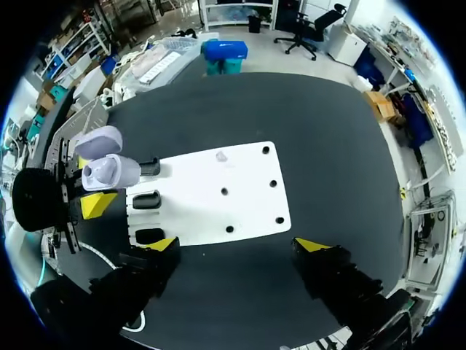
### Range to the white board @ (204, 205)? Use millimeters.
244mm

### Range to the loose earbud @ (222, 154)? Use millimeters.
234mm

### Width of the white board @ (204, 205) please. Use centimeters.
16.0cm

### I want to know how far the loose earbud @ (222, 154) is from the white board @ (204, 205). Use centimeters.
8.5cm

